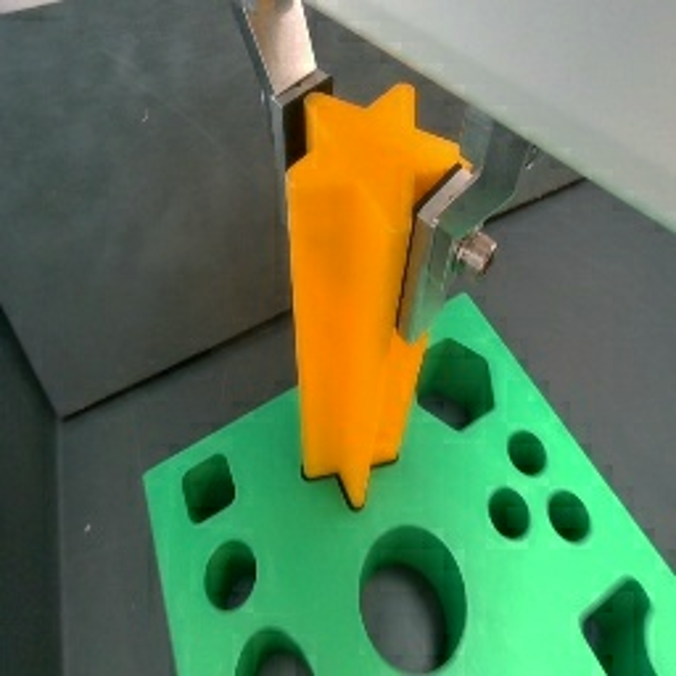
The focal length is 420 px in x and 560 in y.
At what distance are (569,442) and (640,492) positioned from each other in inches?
3.32

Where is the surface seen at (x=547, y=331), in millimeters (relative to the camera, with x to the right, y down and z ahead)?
(181, -6, 342)

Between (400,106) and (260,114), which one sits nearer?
(400,106)

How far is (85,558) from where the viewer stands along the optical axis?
261mm

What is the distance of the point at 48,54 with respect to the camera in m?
0.278

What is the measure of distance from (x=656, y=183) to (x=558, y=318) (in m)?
0.320

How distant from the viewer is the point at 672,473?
11.03 inches

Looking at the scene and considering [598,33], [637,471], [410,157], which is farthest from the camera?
[637,471]

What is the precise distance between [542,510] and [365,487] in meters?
0.098

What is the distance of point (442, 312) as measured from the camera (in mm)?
287

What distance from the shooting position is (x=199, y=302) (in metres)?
0.326

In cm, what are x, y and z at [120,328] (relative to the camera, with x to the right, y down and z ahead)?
(-15.8, -0.7, 31.1)

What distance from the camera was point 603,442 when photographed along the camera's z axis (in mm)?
293

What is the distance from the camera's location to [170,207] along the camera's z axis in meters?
0.312

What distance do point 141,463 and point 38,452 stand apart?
6.7 cm

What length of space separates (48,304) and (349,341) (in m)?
0.254

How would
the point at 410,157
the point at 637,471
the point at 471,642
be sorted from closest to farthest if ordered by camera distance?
the point at 410,157 < the point at 471,642 < the point at 637,471

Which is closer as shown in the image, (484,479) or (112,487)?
(484,479)

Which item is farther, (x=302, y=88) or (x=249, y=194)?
(x=249, y=194)

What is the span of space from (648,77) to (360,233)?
0.072m

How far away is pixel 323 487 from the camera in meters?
0.229

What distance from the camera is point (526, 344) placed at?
33.6cm

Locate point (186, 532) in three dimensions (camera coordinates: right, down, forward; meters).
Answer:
(-0.077, 0.076, 0.219)
